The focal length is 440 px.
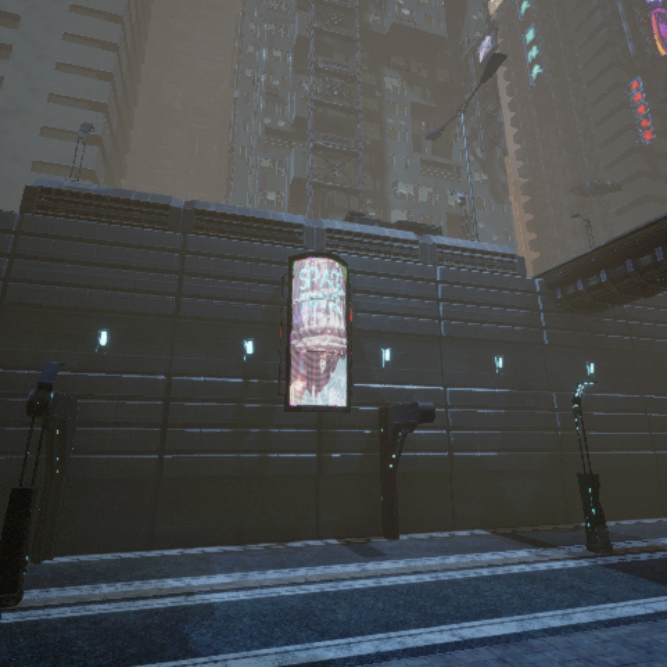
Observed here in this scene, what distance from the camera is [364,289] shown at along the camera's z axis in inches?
804

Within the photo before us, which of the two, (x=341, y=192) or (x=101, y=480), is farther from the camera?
(x=341, y=192)

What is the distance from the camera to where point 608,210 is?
50.8 m

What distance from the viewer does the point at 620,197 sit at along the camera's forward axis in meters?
49.4

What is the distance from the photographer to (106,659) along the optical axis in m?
8.09

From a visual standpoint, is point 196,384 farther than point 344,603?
Yes

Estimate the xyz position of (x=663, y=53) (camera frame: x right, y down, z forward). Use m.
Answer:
(39.59, -33.79, 51.41)

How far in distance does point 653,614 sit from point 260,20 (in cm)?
4843

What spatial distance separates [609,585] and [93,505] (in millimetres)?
15774

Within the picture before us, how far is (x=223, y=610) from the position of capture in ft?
34.0

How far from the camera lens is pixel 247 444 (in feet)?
57.0

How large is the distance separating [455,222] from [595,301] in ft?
76.1

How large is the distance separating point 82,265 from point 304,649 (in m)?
15.1

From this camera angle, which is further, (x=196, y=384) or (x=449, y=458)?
(x=449, y=458)

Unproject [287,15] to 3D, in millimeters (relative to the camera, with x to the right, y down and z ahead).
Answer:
(-4472, -30839, 40489)

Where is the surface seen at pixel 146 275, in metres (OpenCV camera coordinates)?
(-7.50, -2.39, 17.46)

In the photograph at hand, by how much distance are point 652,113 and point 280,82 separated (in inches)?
1787

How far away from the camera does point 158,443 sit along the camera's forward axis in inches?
647

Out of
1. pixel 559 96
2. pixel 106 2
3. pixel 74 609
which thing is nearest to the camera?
pixel 74 609

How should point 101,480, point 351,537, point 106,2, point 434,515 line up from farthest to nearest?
point 106,2 → point 434,515 → point 351,537 → point 101,480

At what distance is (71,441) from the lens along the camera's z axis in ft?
49.8

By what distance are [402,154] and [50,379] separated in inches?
1468

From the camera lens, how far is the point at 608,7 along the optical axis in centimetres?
5175
